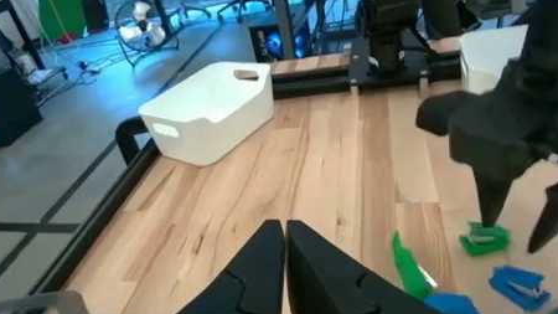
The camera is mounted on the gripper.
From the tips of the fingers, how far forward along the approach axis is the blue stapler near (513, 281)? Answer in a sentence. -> The gripper's remaining advance to be level with the blue stapler near (513, 281) is 6.4 inches.
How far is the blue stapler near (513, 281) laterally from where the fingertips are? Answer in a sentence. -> Relative to the jaws, the side-to-side position of the blue stapler near (513, 281) is 7.6 inches right.
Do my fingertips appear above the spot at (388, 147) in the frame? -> No.
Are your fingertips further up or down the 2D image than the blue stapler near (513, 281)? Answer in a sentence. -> In the 2D image, the fingertips appear further up.
